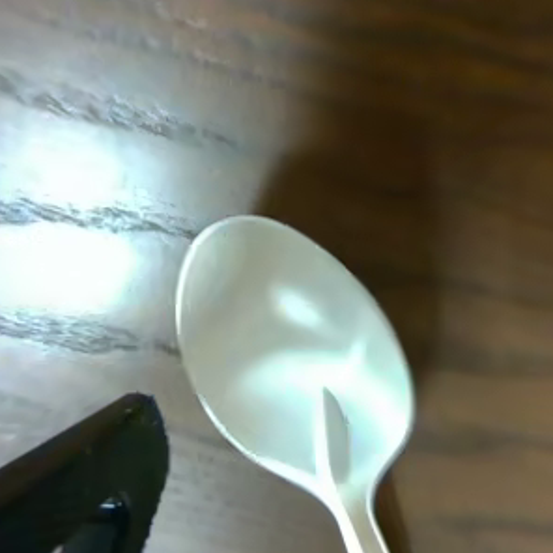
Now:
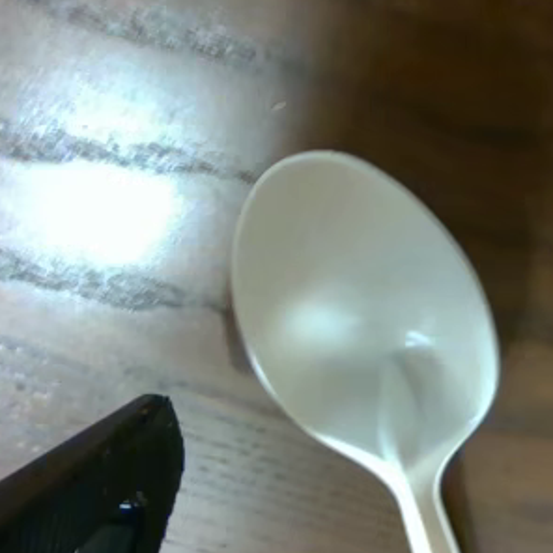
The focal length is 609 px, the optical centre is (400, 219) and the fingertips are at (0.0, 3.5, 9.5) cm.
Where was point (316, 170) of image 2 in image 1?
[245, 231]
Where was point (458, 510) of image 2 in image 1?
[392, 526]
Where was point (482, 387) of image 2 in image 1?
[402, 411]
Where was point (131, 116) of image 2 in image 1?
[89, 185]
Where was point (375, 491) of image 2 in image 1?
[315, 511]
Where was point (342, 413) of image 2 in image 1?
[281, 439]
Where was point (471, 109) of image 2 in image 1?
[376, 174]
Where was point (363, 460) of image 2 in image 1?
[302, 482]
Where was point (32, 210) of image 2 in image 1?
out of view
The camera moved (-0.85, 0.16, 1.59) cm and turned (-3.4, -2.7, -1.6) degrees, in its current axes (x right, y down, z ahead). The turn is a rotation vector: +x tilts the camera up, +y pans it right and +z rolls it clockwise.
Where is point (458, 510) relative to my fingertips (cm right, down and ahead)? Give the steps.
In image 1: (392, 526)
Lens distortion: small
With the camera's turn undone = (392, 526) rotated by (3.4, 2.7, 1.6) degrees = (413, 482)
Disparity in x = 413 − 458 = -45 px
Pixels from centre = 413 − 400 = 13 px
Depth = (focal length × move right − pixels from centre × move ahead) ÷ disparity = (609 × (-0.85) − 13 × 1.59) ÷ (-45) = (-517.65 − 20.67) ÷ (-45) = -538.32 ÷ (-45) = 12.0 cm
Right of the camera = (x − centre x) × depth ÷ focal length = (458 − 400) × 12.0 ÷ 609 = 1.1 cm
Down from the camera = (y − centre y) × depth ÷ focal length = (510 − 219) × 12.0 ÷ 609 = 5.7 cm
Offset = (right, down, depth) − fingertips = (1.1, 5.7, 12.0) − (0.0, 3.5, 9.5) = (1.1, 2.2, 2.5) cm
Is that point where the fingertips would close? no
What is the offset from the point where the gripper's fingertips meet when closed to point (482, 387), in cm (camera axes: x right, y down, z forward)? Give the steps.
In image 1: (402, 411)
Lens distortion: small
With the camera's turn undone = (402, 411) rotated by (3.4, 2.7, 1.6) degrees = (426, 373)
Disparity in x = 426 − 482 = -56 px
Pixels from centre = 426 − 400 = 26 px
Depth = (focal length × move right − pixels from centre × move ahead) ÷ disparity = (609 × (-0.85) − 26 × 1.59) ÷ (-56) = (-517.65 − 41.34) ÷ (-56) = -558.99 ÷ (-56) = 10.0 cm
Right of the camera = (x − centre x) × depth ÷ focal length = (482 − 400) × 10.0 ÷ 609 = 1.3 cm
Down from the camera = (y − centre y) × depth ÷ focal length = (387 − 219) × 10.0 ÷ 609 = 2.8 cm
Offset = (right, down, depth) − fingertips = (1.3, 2.8, 10.0) − (0.0, 3.5, 9.5) = (1.3, -0.7, 0.5) cm
Is that point where the fingertips would close? maybe
